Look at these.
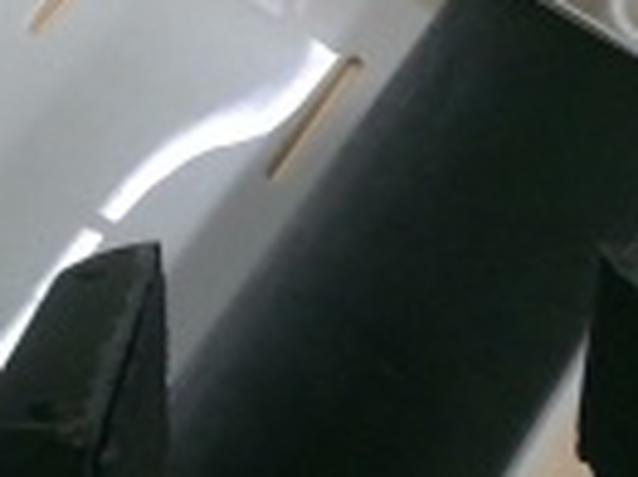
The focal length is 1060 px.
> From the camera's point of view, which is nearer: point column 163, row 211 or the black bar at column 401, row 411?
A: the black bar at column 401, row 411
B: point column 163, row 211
A
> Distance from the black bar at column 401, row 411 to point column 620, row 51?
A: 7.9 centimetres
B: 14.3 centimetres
A
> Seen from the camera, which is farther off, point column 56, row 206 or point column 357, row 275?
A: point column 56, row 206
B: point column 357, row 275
A
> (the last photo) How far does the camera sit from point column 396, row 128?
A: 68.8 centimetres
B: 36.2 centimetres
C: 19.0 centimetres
C
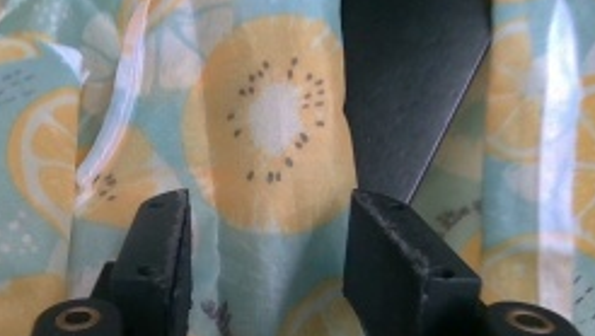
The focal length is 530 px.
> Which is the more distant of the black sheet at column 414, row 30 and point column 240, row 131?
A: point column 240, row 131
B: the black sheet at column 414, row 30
B
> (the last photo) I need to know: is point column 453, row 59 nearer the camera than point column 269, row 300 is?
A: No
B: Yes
A
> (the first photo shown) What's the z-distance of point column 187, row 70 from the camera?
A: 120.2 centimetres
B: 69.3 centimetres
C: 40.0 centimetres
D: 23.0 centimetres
D
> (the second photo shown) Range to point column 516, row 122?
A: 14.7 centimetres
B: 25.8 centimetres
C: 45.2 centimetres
A
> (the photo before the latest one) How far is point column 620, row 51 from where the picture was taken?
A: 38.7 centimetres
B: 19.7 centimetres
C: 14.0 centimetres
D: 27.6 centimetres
B
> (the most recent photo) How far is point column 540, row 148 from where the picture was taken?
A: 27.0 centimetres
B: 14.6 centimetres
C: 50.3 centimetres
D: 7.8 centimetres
B
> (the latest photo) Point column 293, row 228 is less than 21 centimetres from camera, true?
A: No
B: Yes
B
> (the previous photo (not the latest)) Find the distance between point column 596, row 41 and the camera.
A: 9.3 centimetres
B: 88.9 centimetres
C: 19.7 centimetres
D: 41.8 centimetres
C
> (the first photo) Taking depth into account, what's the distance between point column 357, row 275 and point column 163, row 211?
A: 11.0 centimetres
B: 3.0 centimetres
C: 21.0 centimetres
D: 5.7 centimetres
D
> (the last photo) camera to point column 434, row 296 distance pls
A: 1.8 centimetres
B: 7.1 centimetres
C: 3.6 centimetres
B
